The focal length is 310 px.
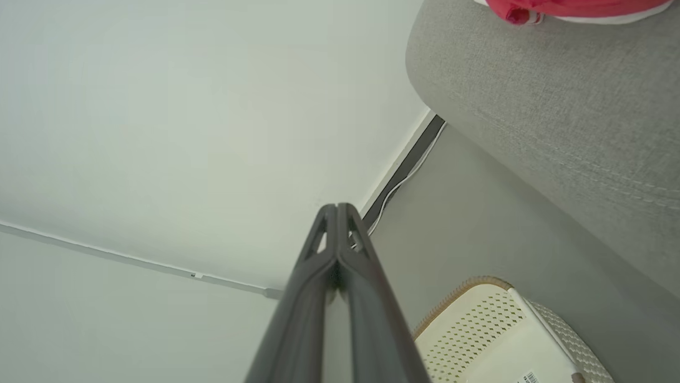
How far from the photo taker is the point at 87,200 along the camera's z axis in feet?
2.73

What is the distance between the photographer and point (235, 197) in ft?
3.02

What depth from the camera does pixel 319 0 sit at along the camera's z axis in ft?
2.13

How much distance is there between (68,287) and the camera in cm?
76.1

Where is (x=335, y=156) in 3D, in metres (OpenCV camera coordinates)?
(-0.013, -0.103, 0.901)

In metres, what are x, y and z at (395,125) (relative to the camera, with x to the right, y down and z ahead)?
(0.158, -0.186, 0.868)

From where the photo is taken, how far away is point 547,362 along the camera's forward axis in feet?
1.44

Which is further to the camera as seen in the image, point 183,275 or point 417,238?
point 183,275

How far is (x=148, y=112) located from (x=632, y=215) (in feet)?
2.85

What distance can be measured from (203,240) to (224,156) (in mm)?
332

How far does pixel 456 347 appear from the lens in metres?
0.55

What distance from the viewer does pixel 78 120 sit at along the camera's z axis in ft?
2.29

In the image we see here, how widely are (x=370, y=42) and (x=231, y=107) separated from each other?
14.78 inches

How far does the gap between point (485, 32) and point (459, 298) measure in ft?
1.30

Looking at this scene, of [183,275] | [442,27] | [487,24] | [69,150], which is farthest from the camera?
[183,275]

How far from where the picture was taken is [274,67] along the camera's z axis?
0.72 metres

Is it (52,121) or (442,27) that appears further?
(52,121)

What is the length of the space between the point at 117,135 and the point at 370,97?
2.153 ft

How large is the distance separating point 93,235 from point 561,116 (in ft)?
3.81

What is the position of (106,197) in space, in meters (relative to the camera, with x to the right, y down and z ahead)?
(-0.669, 0.017, 0.838)

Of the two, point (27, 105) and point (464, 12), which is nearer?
point (464, 12)

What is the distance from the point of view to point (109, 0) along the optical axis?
0.56 meters

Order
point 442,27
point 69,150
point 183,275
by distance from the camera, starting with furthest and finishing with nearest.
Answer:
point 183,275 → point 69,150 → point 442,27
